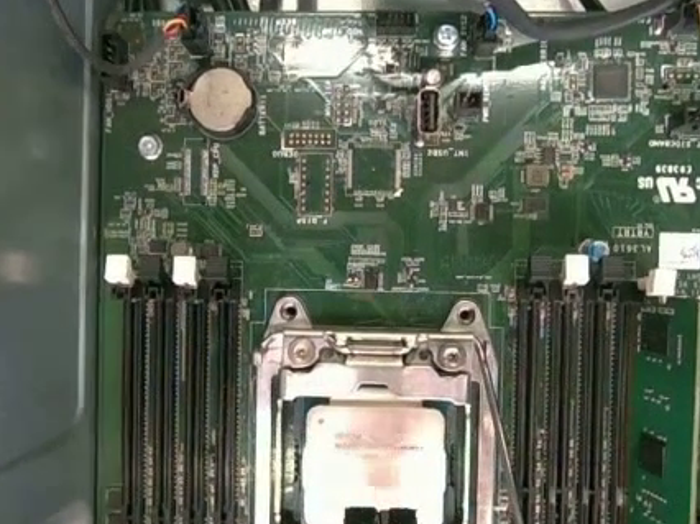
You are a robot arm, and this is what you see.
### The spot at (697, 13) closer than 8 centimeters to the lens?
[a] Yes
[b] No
b

